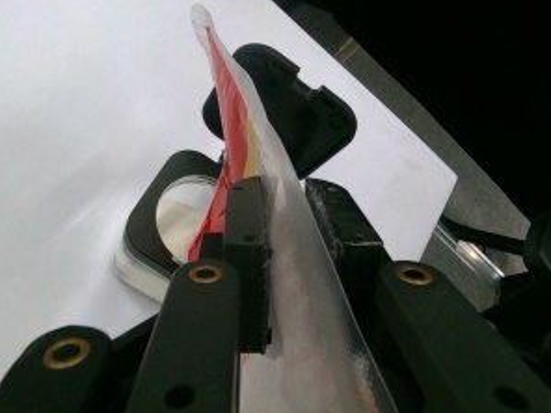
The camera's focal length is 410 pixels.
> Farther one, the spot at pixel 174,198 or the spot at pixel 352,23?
The spot at pixel 352,23
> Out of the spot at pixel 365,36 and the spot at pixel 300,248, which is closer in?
The spot at pixel 300,248
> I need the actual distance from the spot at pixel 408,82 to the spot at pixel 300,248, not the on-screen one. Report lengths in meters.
About 1.28 meters
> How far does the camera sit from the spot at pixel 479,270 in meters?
About 1.39 meters
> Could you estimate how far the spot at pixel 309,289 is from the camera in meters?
About 0.08 meters
